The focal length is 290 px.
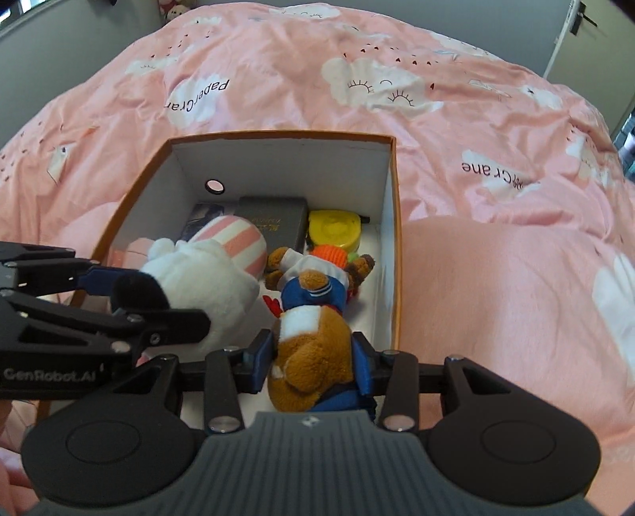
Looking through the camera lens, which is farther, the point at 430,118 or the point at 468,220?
the point at 430,118

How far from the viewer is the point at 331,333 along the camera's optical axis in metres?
0.13

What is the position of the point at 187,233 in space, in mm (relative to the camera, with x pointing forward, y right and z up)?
(297, -131, 35)

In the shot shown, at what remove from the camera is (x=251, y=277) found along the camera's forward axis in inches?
7.04

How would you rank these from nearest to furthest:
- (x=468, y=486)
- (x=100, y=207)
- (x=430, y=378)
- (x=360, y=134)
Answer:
(x=468, y=486), (x=430, y=378), (x=360, y=134), (x=100, y=207)

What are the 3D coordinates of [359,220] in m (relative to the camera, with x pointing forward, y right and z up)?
(0.287, 0.048, 0.045)

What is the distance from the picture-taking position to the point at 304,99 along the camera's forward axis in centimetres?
40.3

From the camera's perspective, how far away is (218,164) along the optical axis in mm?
272

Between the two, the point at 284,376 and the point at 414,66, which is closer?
the point at 284,376

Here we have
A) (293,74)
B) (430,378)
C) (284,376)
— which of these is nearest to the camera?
(430,378)

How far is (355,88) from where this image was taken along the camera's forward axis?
465 mm

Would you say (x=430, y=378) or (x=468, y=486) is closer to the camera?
(x=468, y=486)

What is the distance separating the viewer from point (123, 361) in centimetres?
8.2

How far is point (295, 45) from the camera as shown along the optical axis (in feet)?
1.42

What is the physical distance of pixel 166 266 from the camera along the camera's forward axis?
5.89 inches

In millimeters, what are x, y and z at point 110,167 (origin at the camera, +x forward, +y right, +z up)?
(352, -300, 149)

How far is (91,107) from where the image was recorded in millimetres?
431

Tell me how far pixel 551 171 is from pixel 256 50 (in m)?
0.57

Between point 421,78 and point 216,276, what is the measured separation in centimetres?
54.9

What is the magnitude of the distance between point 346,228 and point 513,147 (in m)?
0.40

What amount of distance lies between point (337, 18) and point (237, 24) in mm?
322

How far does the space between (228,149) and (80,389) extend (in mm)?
236

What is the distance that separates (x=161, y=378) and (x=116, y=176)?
15.76 inches
